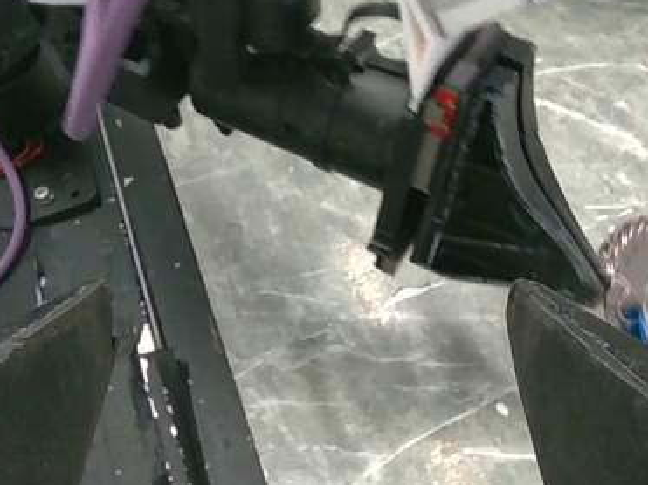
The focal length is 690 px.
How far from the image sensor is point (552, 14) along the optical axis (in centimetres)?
54.7

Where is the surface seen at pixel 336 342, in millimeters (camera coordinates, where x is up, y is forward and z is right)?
(-59, 412, 7)

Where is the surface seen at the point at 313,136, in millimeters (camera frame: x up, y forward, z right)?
(46, 298, -5)

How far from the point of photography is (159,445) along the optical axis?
0.388m

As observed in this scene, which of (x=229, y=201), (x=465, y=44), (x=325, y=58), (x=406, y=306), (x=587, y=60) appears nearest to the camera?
(x=465, y=44)

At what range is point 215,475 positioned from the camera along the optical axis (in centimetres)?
37.9

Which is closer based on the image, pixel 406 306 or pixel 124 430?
pixel 124 430

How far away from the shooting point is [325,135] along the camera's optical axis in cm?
29.5

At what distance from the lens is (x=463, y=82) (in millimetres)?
247

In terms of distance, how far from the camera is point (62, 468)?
123 mm

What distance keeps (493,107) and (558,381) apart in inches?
6.02

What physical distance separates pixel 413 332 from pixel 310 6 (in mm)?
213

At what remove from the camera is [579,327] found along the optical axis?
113 millimetres

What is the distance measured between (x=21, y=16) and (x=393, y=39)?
0.277 m

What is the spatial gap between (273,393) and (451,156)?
7.74 inches

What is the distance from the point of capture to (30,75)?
1.523ft

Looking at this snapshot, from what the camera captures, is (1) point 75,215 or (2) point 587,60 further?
(2) point 587,60

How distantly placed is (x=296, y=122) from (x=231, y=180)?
0.195 m

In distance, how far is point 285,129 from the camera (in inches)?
11.86

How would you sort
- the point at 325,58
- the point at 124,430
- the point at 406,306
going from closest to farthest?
the point at 325,58, the point at 124,430, the point at 406,306

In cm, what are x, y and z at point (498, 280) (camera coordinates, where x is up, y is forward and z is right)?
(-1.7, 31.7, 8.1)

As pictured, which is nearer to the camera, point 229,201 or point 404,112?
point 404,112

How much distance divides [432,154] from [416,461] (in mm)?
185
